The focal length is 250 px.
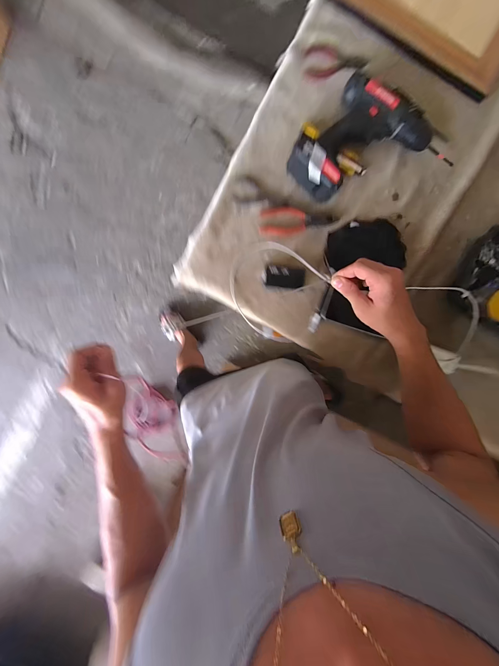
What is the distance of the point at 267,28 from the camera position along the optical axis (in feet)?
3.60

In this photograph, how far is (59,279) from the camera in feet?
4.21

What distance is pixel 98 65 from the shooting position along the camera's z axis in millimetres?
1170

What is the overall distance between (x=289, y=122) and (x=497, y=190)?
0.43 m

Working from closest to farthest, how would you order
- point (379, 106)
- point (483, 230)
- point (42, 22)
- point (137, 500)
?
point (137, 500), point (379, 106), point (483, 230), point (42, 22)

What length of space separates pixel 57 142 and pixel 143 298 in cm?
83.4

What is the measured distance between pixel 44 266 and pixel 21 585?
196.8cm

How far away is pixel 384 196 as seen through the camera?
506mm

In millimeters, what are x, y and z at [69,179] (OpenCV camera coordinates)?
(-891, -756, 1232)

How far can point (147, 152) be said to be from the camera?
1.22 meters

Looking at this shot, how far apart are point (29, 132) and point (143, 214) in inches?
25.55

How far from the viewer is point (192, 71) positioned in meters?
1.19

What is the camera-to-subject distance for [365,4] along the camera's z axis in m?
0.45

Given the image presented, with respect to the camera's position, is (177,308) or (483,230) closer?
(483,230)

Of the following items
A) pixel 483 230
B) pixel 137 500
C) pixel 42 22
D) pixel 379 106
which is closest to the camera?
pixel 137 500

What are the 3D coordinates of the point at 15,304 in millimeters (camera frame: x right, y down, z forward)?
(-1218, -148, 1302)

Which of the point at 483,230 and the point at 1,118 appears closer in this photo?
the point at 483,230

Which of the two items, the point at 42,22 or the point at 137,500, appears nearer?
the point at 137,500

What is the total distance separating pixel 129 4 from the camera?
112.1 centimetres

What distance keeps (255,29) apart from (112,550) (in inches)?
71.75

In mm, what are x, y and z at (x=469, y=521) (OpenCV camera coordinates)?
(142, 122, 161)

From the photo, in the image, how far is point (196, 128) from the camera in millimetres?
1211

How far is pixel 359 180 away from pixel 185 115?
116.4cm
